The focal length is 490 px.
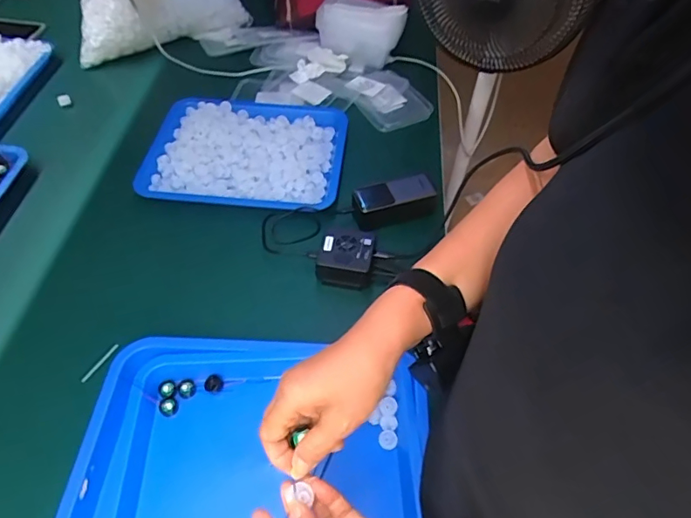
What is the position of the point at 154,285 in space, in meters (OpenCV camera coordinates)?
(-0.288, 0.040, 0.740)

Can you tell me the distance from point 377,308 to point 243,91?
0.729 meters

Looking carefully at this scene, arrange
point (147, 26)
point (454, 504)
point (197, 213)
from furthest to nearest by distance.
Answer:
point (147, 26) → point (197, 213) → point (454, 504)

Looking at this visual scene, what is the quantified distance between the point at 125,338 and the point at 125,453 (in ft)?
0.663

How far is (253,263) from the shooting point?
747mm

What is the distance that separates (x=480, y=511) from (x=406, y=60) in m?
0.926

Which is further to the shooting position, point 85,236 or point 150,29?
point 150,29

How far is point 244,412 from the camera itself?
0.602 metres

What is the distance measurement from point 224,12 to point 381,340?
922mm

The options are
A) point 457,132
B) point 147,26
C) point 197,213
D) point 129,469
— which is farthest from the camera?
point 457,132

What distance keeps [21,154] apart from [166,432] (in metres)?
0.530

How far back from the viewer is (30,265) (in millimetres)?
786

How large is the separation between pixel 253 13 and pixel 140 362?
0.817 m

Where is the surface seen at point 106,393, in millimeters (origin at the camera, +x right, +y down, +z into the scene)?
(-283, 159, 578)

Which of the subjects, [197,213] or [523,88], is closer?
[197,213]

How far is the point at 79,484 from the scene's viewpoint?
52.1cm

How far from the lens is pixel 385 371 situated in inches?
14.58

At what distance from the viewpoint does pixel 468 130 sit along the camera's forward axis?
3.816 ft

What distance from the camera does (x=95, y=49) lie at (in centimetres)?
92.6

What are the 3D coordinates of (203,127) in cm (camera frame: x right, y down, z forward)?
(-24.6, -22.8, 84.9)

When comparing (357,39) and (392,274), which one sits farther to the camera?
(357,39)

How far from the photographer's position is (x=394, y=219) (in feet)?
2.577

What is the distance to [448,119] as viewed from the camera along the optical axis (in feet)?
3.788
